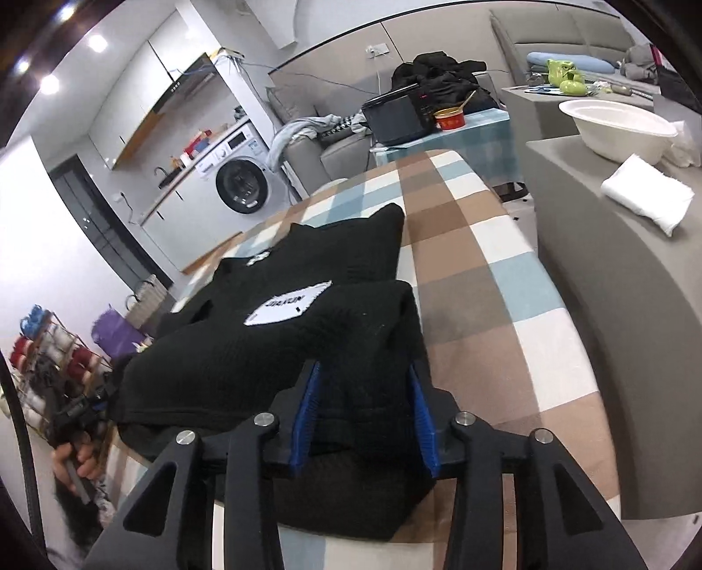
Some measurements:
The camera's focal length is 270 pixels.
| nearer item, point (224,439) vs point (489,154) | point (224,439) |
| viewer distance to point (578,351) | 12.8 centimetres |
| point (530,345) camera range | 14.9 centimetres |
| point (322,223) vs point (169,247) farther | point (169,247) |
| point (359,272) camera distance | 25.5 centimetres |
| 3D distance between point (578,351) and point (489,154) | 105.0 centimetres |
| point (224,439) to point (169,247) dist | 360.2 centimetres |
